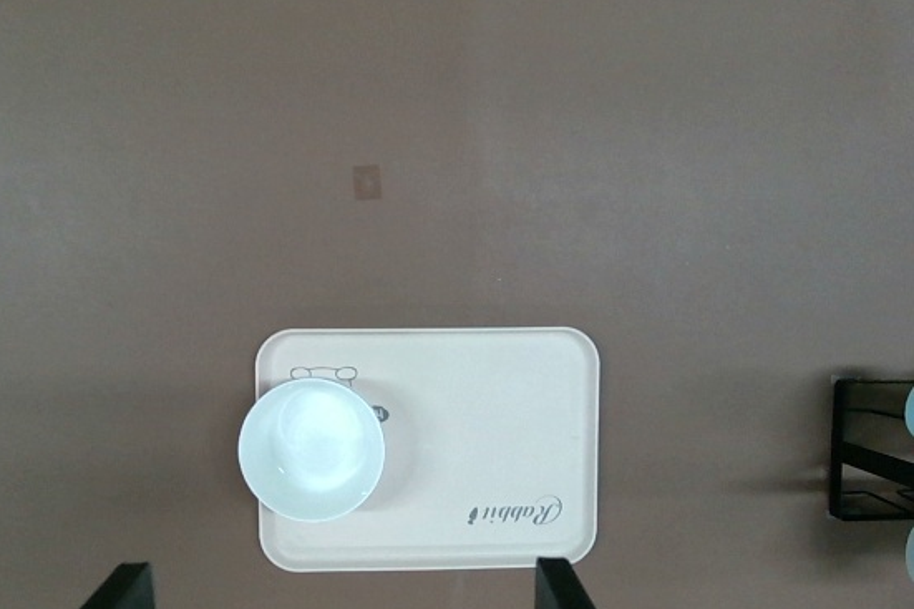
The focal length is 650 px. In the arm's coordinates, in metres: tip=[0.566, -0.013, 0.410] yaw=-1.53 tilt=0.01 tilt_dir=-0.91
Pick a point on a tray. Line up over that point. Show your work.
Tray: pixel (488, 487)
Going straight down, the gripper lands at: (373, 361)
Offset right in the picture ≈ 0.102 m
Offset up in the picture ≈ -0.118 m
Picture right, in the arm's axes = (cos(yaw), sin(yaw)) = (cos(-1.53), sin(-1.53)) = (0.041, -0.999)
Picture up, in the arm's axes = (-sin(yaw), cos(yaw)) = (0.999, 0.041)
Move = offset right · picture right + offset up · picture up = 0.102 · (0.041, -0.999) + (-0.118) · (0.999, 0.041) = (-0.114, -0.107) m
Target = tip + move = (0.566, -0.013) + (-0.114, -0.107) = (0.452, -0.120) m
Length of the move = √((-0.114)² + (-0.107)²) = 0.156 m
Lined up already (within 0.02 m)? 0.156 ≥ 0.02, so no
